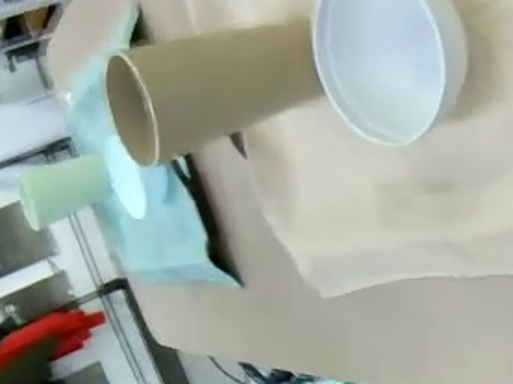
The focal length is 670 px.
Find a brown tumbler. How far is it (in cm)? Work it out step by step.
Position in the image: (191, 91)
Opposite edges: (202, 36), (224, 136)
Size in pixels = sqrt((224 - 202)^2 + (136 - 36)^2) = 102 px
Physical size ≈ 7.1 cm
Distance from the camera = focal length * physical size / size in pixels = 670 * 7.1 / 102 = 46.6 cm
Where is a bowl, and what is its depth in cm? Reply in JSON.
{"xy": [387, 32], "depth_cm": 42.5}
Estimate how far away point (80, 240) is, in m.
3.795
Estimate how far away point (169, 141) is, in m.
0.427
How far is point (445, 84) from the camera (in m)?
0.395
